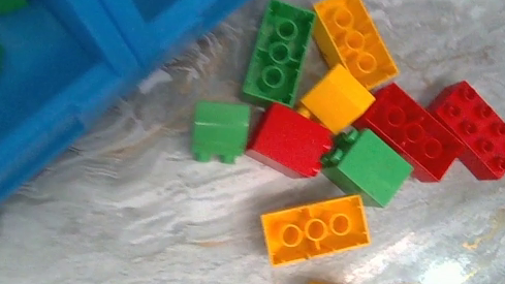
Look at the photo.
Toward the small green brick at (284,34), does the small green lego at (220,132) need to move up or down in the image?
up
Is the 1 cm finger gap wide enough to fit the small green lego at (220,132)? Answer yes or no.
no
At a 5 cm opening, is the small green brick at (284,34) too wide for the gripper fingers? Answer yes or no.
no
